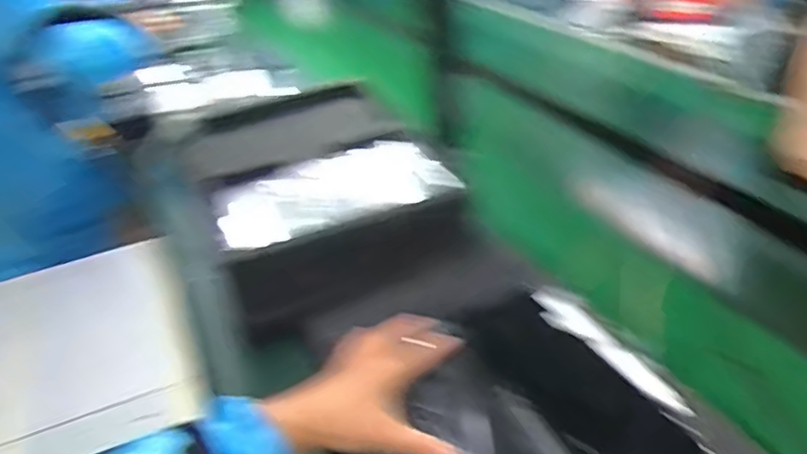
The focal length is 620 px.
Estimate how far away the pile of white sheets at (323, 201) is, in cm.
77.5
